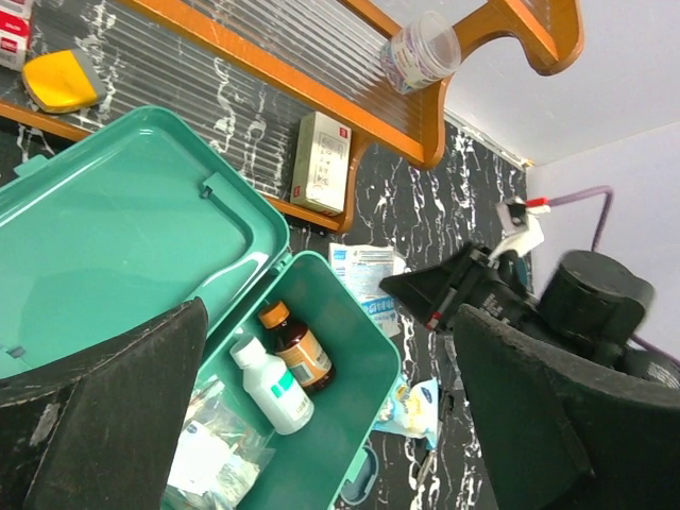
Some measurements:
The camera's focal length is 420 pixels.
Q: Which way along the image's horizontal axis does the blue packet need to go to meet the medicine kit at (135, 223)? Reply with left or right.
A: left
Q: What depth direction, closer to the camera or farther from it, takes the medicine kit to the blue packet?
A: farther
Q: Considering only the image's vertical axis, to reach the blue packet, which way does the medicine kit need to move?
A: down
